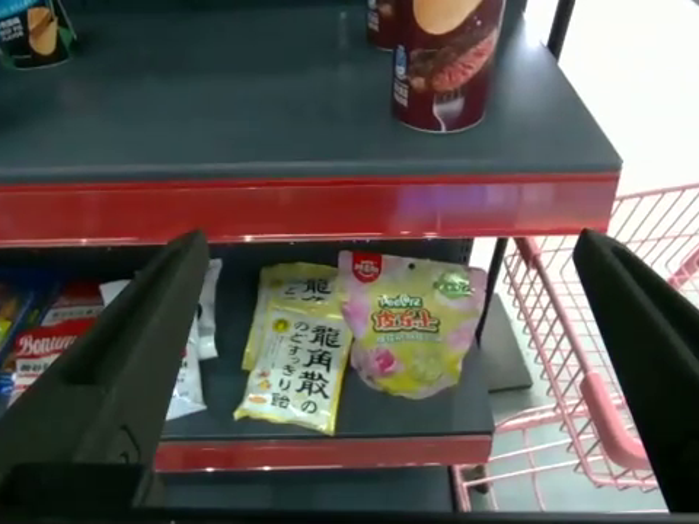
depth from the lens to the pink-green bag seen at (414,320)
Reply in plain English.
564 mm.
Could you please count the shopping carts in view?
One shopping cart.
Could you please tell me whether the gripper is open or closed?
It is open.
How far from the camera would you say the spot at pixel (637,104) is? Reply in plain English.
That's 2327 mm.
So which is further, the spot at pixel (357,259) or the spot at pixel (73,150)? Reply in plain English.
The spot at pixel (357,259), by depth.
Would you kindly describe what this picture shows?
A gripper's two black fingers reach towards dark store shelves with red edges, which hold bags of sweets and snack canisters, with a pink wire shopping cart on the right.
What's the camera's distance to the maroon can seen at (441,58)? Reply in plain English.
Close to 284 mm.
